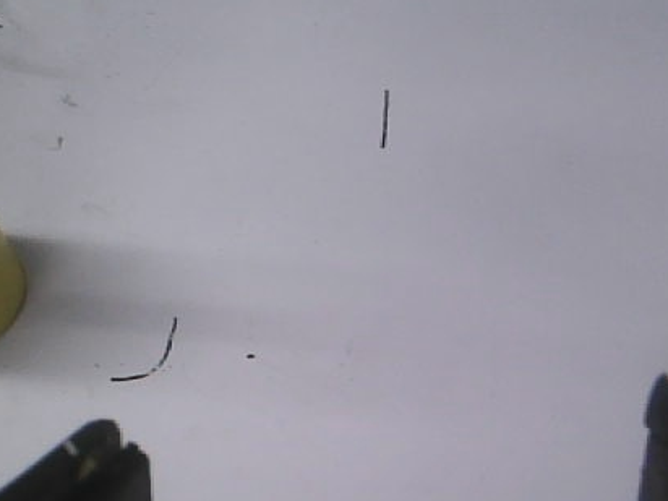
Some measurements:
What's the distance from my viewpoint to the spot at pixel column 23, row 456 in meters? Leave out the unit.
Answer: 0.321
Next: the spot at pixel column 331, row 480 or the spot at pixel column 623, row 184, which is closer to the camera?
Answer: spot at pixel column 331, row 480
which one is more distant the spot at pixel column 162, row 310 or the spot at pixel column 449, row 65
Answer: spot at pixel column 449, row 65
